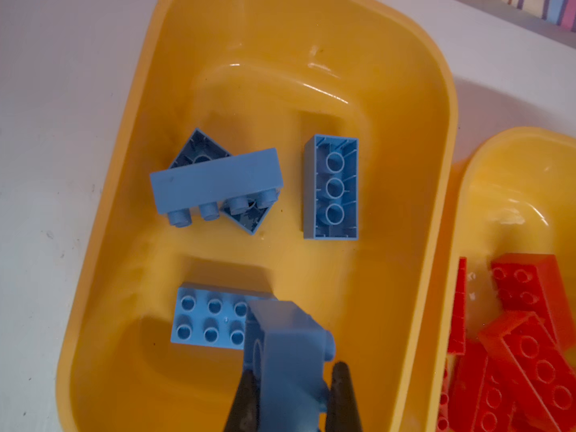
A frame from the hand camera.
To bring the red lego @ (528, 277) into the middle of the view after focusing on the blue brick @ (331, 154), should I tell the operator to pan left or right? Return JSON. -> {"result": "right"}
So that the arms' paths don't cross, which object should the right-hand arm in the image handle, the blue brick @ (331, 154) or the red lego @ (528, 277)? Return JSON. -> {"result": "the red lego"}
